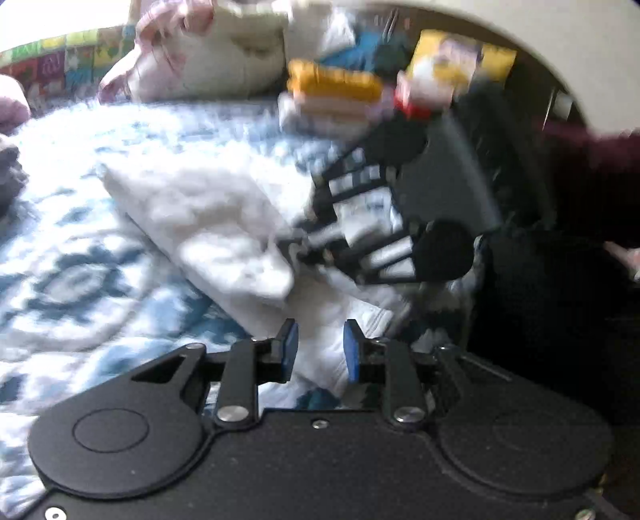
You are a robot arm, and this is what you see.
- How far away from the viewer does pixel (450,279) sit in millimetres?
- 179 millimeters, roughly.
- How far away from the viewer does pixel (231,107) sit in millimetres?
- 746 millimeters, roughly.
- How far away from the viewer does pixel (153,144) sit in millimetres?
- 438 millimeters, roughly.
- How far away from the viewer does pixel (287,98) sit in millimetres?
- 634 millimeters, roughly.
